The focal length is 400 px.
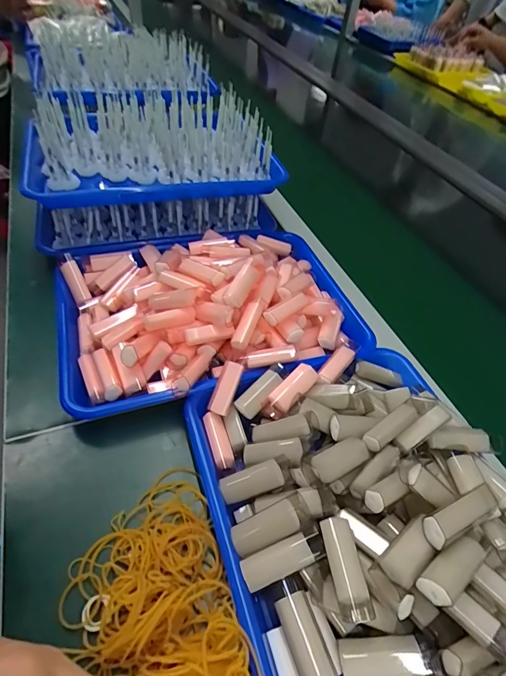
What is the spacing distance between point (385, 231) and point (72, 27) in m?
1.710

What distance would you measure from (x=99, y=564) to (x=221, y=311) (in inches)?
9.31

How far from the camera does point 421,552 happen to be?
26.1 centimetres

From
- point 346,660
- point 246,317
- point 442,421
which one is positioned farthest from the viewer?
point 246,317

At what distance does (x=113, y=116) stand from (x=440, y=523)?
62.1 centimetres

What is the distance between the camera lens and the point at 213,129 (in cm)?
59.6

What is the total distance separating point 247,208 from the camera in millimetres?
590

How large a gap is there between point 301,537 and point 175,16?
2542mm

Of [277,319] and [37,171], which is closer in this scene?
[277,319]

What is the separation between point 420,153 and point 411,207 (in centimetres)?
28.1

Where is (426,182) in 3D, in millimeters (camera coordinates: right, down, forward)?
(826, -737, 1910)

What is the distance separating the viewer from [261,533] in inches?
11.59

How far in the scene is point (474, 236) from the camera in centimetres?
202.6

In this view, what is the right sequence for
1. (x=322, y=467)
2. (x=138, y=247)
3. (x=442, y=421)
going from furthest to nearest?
(x=138, y=247) → (x=442, y=421) → (x=322, y=467)

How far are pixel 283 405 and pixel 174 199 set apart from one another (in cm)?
31.3

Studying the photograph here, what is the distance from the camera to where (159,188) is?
1.606ft

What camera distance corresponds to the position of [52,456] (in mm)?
369

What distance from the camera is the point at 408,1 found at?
5.511 feet

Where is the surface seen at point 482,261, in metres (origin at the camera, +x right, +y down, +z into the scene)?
(1.208, -0.400, 2.120)

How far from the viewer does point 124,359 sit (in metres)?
0.375

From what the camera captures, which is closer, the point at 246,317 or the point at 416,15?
the point at 246,317

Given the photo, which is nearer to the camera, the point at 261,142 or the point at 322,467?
the point at 322,467

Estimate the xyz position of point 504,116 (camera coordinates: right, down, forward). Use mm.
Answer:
(708, -623, 1131)
